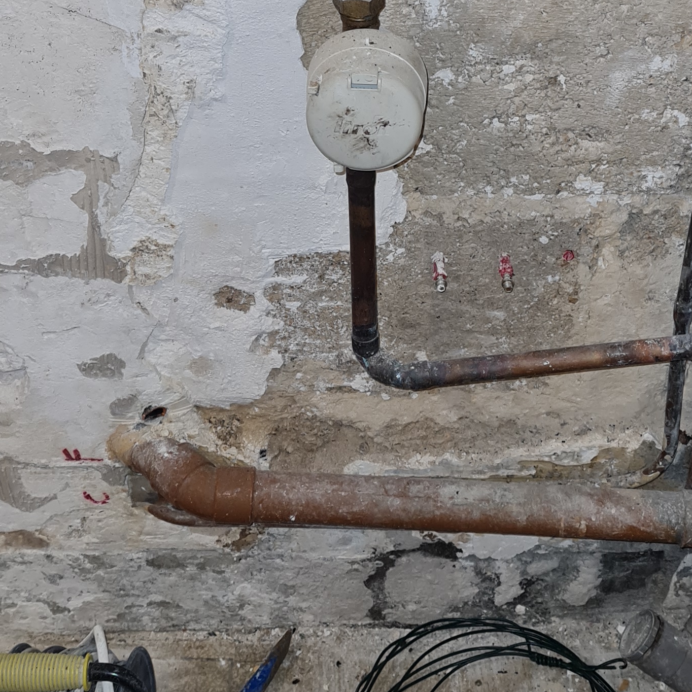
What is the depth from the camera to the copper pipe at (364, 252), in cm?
133.3
